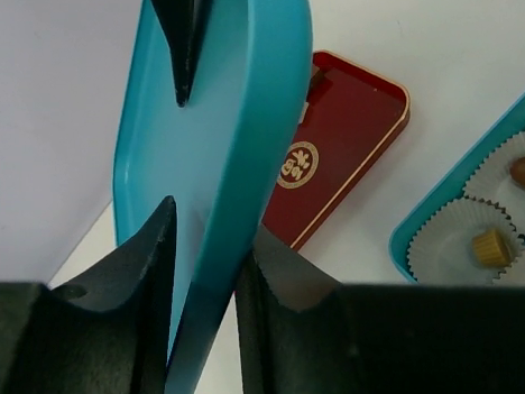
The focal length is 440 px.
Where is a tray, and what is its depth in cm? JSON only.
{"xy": [358, 111], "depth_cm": 44.8}
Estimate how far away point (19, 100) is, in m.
0.612
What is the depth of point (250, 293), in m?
0.076
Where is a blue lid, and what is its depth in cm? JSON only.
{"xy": [210, 153], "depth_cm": 14.1}
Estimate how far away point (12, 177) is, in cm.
66.1
